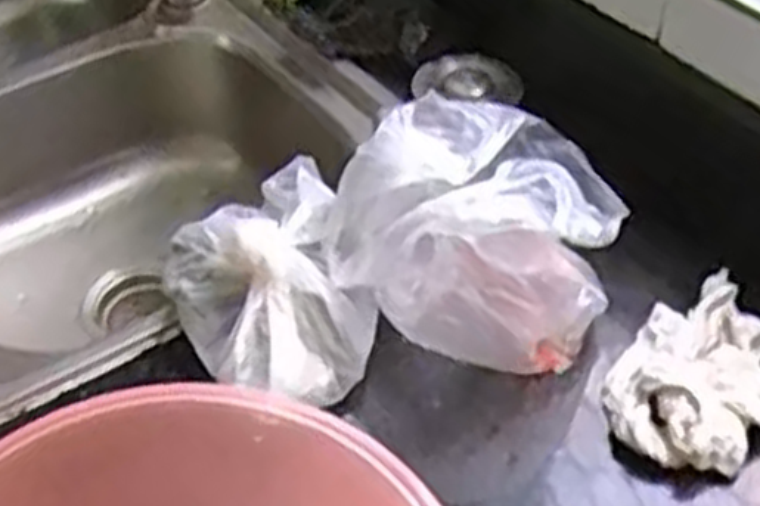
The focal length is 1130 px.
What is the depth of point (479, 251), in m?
0.64
